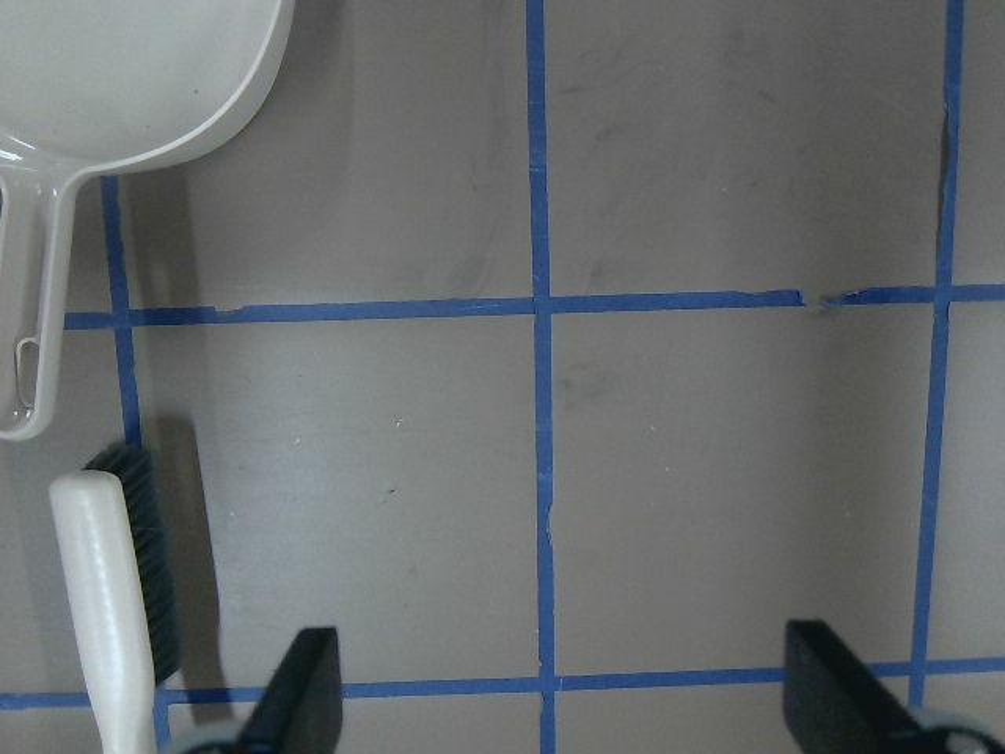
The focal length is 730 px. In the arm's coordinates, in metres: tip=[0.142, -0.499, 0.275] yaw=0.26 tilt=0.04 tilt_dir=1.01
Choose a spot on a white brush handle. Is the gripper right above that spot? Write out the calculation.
White brush handle: at (88, 503)
Where the gripper would land: (517, 438)
Gap right in the image ≈ -0.229 m
Gap up in the image ≈ -0.022 m
Image right, in the arm's axes = (cos(yaw), sin(yaw)) = (cos(0.26), sin(0.26)) = (0.966, 0.257)
Image up, in the arm's axes = (-sin(yaw), cos(yaw)) = (-0.257, 0.966)
Move = gap right × image right + gap up × image up = -0.229 × (0.966, 0.257) + (-0.022) × (-0.257, 0.966) = (-0.216, -0.080) m
Target = tip + move = (0.142, -0.499) + (-0.216, -0.080) = (-0.074, -0.579) m
Distance to move = √((-0.216)² + (-0.080)²) = 0.230 m
Lined up (within 0.02 m)? 0.230 ≥ 0.02, so no
